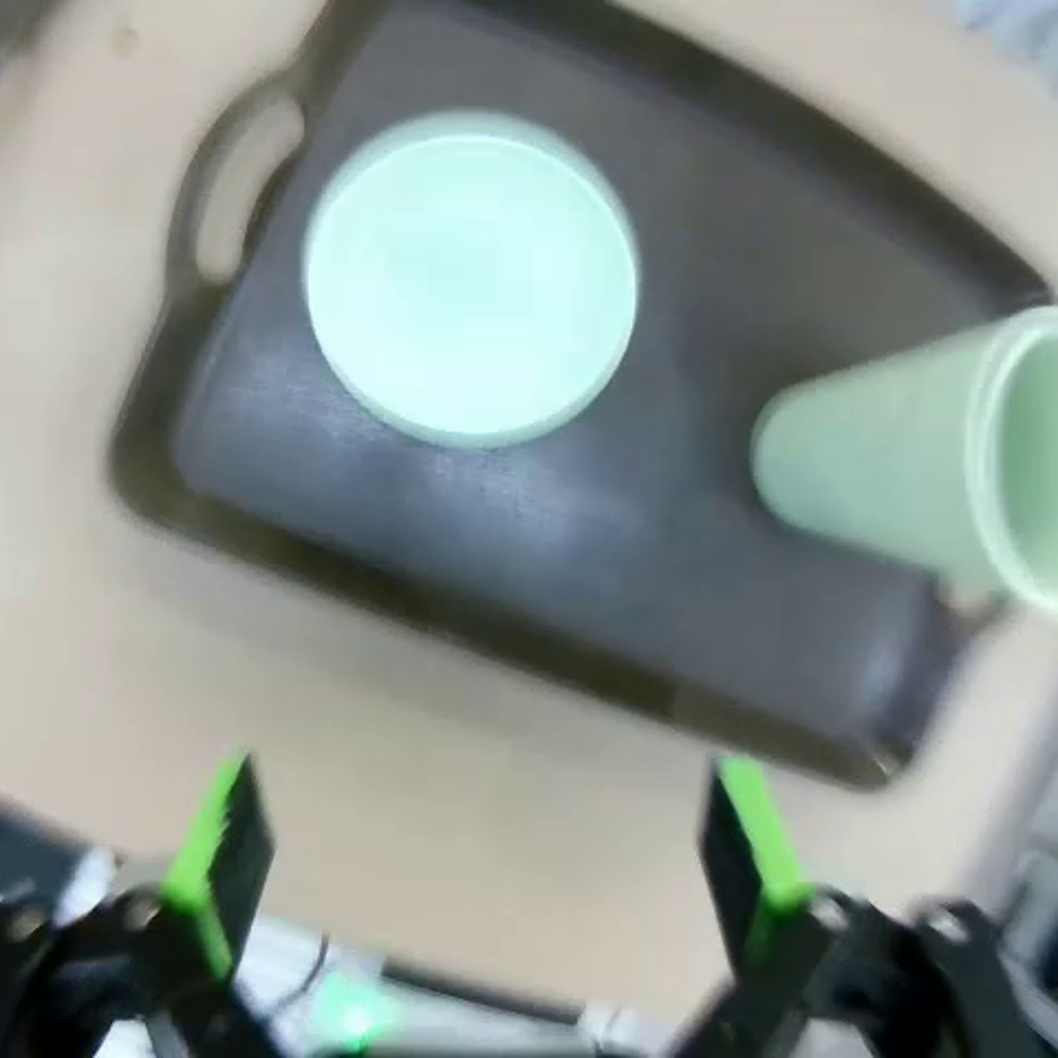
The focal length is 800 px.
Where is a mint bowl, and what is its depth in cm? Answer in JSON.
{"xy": [466, 274], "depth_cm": 28.6}
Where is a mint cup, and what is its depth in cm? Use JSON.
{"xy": [948, 474], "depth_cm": 18.7}
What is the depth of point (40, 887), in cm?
46.5
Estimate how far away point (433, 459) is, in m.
0.323
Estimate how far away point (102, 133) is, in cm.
29.6
